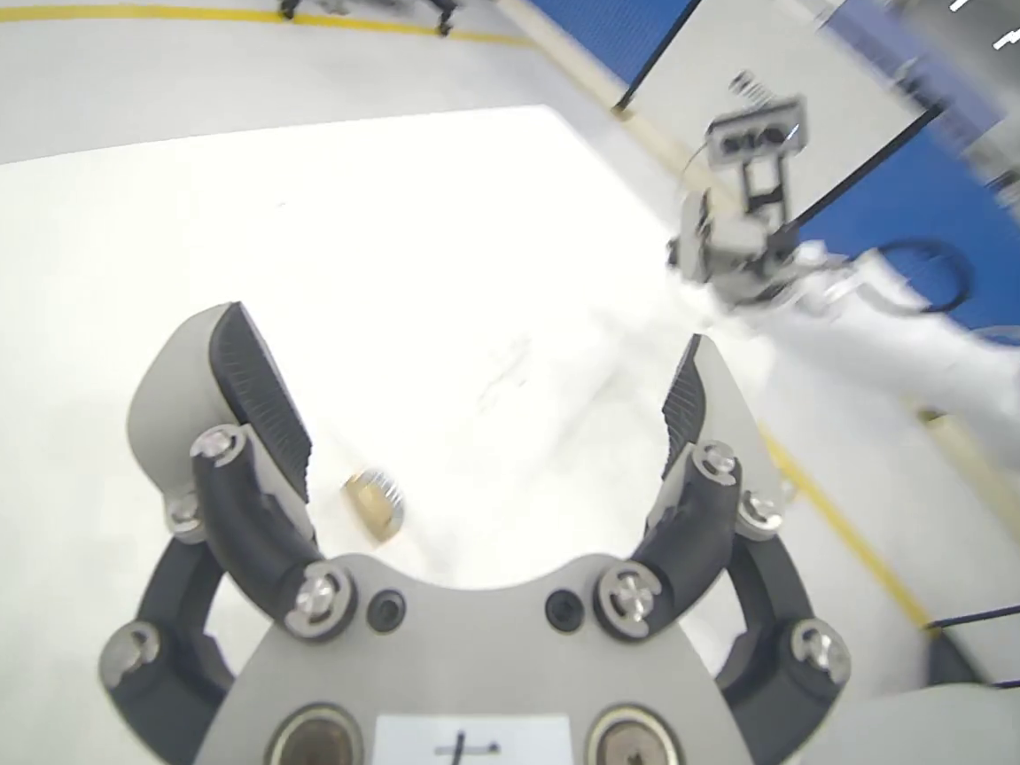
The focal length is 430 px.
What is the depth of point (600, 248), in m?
0.584
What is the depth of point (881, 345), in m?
0.346
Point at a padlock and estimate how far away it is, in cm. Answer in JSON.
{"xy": [372, 500], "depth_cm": 26.8}
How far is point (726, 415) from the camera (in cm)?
9.2
